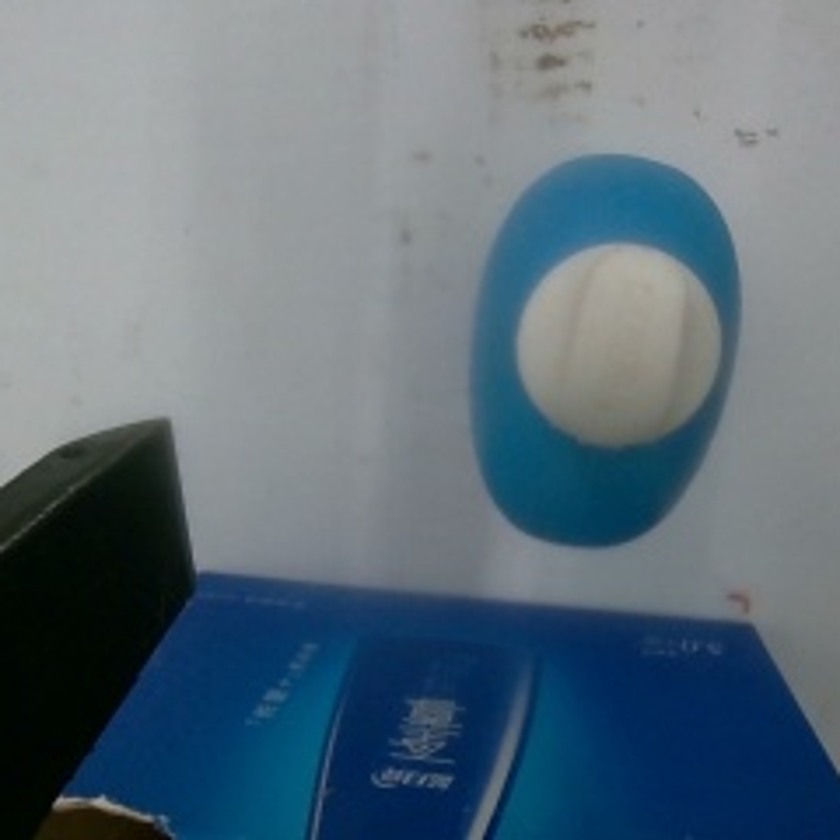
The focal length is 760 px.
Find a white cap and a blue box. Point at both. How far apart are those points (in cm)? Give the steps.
White cap: at (621, 323), depth ≈ 11.2 cm
Blue box: at (341, 712), depth ≈ 23.4 cm
Offset across the image ≈ 12.3 cm
Depth offset = 23.4 - 11.2 = 12.2 cm
Distance = √(offset across the image² + depth offset²) = √(12.3² + 12.2²) = 17.3 cm
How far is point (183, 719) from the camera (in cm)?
22.5
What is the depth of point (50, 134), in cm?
31.0
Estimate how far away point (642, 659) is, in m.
0.28
